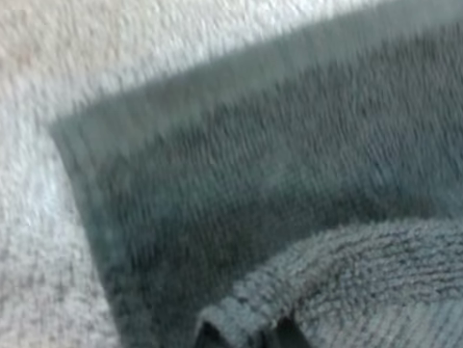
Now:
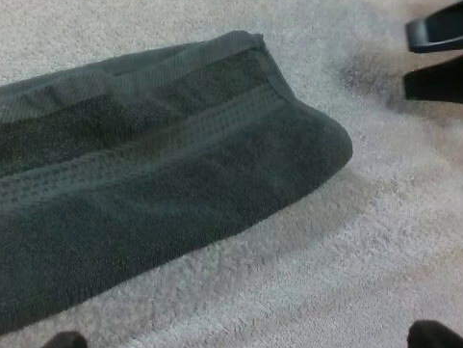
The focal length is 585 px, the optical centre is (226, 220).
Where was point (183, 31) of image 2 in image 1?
out of view
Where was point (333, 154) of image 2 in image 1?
out of view
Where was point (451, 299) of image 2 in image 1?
out of view
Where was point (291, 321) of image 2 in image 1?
out of view
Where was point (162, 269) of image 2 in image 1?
out of view
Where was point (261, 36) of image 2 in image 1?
out of view
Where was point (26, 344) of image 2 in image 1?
out of view
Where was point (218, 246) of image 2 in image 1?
out of view
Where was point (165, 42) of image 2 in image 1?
out of view
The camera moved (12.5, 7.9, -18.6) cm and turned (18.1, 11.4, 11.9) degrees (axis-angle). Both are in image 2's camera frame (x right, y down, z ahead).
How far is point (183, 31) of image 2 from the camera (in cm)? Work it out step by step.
In image 1: out of view, so can't triangulate
Depth by eye ≈ 44.4 cm
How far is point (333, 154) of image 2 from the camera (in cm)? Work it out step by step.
In image 1: out of view, so can't triangulate
Depth by eye ≈ 42.1 cm
